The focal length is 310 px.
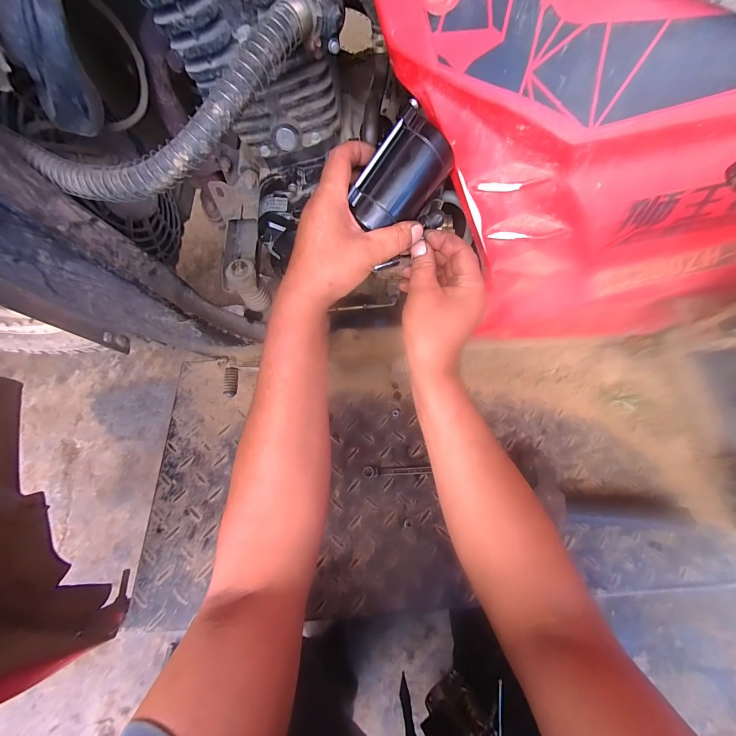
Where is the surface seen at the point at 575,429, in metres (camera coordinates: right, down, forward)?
(0.319, 0.095, 0.475)

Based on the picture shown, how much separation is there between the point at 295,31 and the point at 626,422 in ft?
2.044

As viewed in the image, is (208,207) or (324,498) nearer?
(324,498)

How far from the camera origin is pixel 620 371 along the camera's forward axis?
51.3 cm

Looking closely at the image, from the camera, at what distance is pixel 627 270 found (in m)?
0.347

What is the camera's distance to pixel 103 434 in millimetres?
770

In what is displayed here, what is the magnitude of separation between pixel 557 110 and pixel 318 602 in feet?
1.787

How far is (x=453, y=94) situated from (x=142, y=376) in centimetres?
89.8

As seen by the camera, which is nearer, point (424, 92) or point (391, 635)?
point (424, 92)

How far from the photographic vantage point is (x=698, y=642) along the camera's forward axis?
2.149 ft

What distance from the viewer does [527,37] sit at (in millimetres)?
226

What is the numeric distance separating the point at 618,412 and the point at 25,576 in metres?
0.835

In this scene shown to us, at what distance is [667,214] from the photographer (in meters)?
0.291

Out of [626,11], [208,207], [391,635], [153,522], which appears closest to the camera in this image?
[626,11]

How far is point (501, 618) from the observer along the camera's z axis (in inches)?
10.44

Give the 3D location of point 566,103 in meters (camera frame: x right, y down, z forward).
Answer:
(0.158, -0.211, 0.247)

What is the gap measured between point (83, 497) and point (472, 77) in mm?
1016

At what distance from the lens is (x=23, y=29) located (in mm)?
240

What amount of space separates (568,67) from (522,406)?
397mm

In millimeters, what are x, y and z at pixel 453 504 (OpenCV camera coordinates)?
(82, 131, 298)

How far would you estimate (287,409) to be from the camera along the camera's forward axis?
26.9 cm

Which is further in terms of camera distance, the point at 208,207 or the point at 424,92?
the point at 208,207

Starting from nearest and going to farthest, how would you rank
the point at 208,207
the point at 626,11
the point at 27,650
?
the point at 626,11 → the point at 27,650 → the point at 208,207
